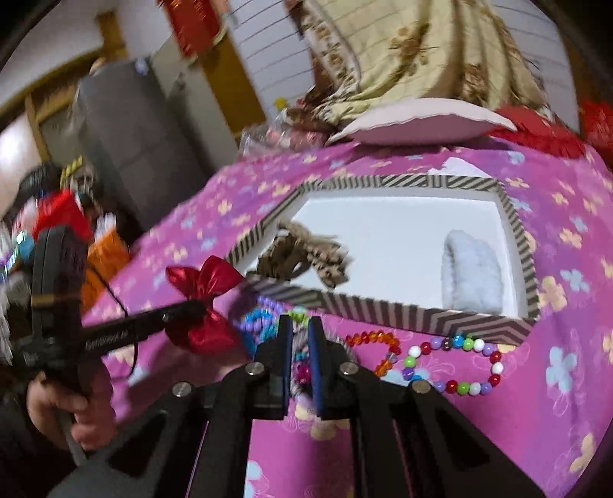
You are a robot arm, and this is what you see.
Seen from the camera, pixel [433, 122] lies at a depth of 35.4 cm.
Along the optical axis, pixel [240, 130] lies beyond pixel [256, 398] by 126.3 cm.
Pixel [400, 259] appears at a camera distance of 22.8 cm.
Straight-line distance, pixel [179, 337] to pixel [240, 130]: 149.9 cm.
